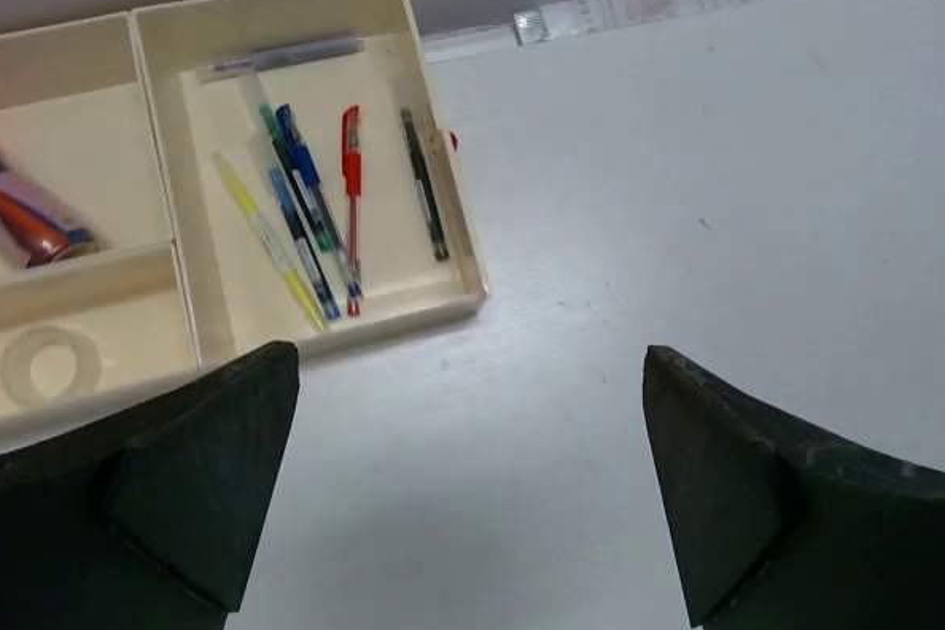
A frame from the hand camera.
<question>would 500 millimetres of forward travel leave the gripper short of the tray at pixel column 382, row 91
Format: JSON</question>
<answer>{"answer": false}</answer>
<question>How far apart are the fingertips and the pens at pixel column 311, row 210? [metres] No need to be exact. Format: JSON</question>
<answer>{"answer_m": 0.31}</answer>
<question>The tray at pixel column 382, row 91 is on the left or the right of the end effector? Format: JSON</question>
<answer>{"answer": "left"}</answer>
